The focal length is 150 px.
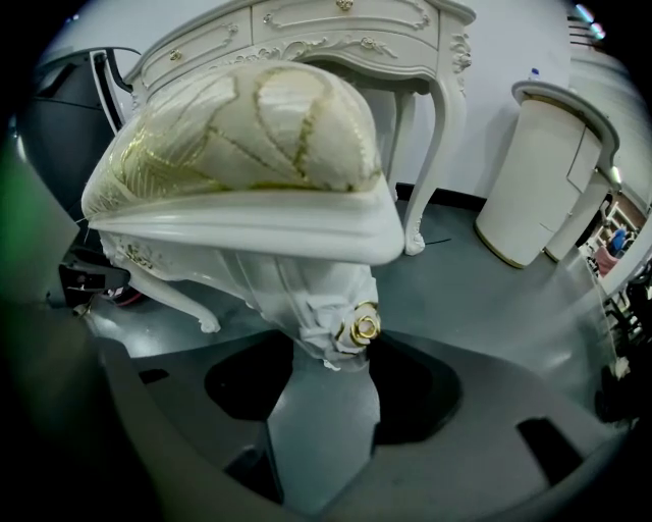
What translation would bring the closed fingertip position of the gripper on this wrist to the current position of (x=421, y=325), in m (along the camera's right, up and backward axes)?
(0.270, -0.138, -0.277)

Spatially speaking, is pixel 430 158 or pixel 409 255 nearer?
pixel 430 158

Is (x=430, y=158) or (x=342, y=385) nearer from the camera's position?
(x=342, y=385)

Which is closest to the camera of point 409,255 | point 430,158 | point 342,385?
point 342,385

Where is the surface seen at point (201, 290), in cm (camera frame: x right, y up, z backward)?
(-43.7, -10.6, -43.3)

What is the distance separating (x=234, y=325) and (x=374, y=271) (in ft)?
1.478

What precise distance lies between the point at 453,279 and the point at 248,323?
0.679m

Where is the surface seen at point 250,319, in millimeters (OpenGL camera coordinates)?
(-221, -170, -388)

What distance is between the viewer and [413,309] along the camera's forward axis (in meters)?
0.412

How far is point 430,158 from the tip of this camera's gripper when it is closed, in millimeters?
509

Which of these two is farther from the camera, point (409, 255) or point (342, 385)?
point (409, 255)

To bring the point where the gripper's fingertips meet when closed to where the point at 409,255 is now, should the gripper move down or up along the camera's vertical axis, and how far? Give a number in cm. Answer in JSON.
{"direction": "up", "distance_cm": 6.6}

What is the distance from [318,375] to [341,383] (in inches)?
2.24

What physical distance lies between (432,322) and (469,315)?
157 mm

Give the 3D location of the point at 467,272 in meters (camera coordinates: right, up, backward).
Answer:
(0.522, -0.052, -0.468)

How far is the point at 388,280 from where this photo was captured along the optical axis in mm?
468

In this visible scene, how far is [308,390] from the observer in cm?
28.8

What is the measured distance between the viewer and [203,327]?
0.331 metres

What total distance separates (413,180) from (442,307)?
1.484 feet

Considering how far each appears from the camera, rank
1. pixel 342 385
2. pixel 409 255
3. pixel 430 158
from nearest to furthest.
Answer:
1. pixel 342 385
2. pixel 430 158
3. pixel 409 255

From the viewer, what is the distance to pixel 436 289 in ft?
1.463

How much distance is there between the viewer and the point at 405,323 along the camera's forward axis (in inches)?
15.33

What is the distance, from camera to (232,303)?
1.352 feet

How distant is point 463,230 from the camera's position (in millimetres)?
578

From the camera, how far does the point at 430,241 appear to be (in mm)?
545

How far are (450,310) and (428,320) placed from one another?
0.098 m
